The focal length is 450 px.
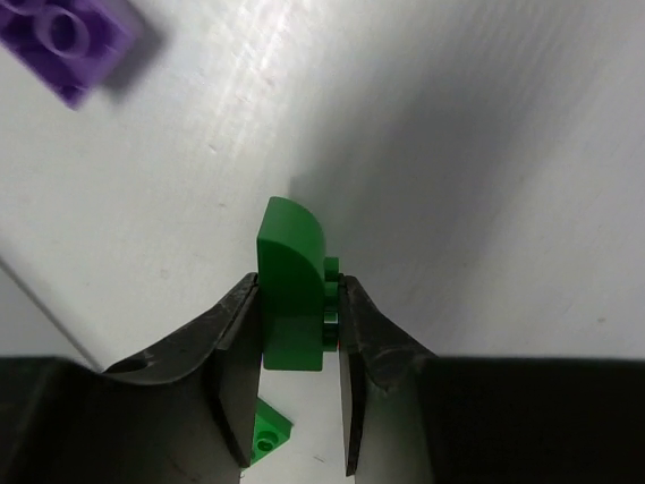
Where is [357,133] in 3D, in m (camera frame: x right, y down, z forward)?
(0.012, -0.038, 0.156)

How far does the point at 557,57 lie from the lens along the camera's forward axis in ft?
0.470

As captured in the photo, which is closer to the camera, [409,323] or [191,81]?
[191,81]

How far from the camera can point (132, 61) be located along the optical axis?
150 mm

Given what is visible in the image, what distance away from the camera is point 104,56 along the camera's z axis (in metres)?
0.131

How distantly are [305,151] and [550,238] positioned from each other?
0.098 m

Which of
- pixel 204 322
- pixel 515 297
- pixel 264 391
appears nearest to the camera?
pixel 204 322

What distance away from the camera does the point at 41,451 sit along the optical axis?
34 millimetres

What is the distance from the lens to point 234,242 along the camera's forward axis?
0.578 feet

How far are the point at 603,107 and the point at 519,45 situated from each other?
0.036 meters

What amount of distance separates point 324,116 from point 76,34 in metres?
0.080

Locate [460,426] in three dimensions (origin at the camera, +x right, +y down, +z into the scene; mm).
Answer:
(10, 13, 32)

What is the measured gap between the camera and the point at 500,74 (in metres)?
0.146

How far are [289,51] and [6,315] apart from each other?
0.499 ft

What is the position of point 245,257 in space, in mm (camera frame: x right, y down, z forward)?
(-31, 6, 179)

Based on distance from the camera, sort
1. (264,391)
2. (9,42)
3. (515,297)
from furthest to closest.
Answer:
1. (264,391)
2. (515,297)
3. (9,42)

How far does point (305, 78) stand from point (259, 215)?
53mm

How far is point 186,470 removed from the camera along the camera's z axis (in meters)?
0.066

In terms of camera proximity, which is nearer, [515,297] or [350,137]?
[350,137]

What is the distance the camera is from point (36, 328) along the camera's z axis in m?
0.186

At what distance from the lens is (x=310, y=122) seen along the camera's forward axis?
0.156m

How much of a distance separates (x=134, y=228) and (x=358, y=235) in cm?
8.9

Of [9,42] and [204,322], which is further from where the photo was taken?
[9,42]
